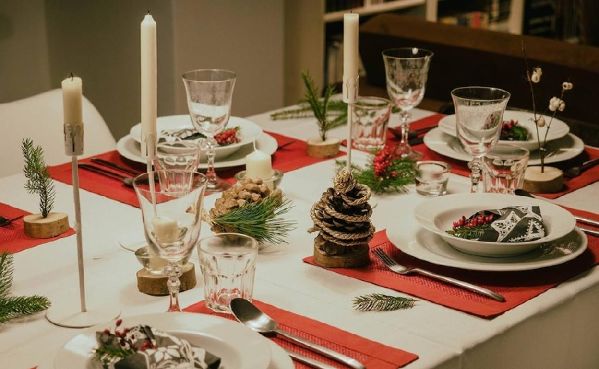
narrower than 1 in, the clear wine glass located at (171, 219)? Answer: no
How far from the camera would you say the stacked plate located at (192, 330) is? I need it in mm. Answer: approx. 1319 mm
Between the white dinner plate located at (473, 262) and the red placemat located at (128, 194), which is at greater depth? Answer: the red placemat
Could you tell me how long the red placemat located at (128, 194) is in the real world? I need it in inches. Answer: approx. 18.8 in
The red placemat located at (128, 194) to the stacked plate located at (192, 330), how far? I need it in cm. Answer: approx. 59.7 cm
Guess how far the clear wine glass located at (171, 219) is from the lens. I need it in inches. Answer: approx. 54.5 in
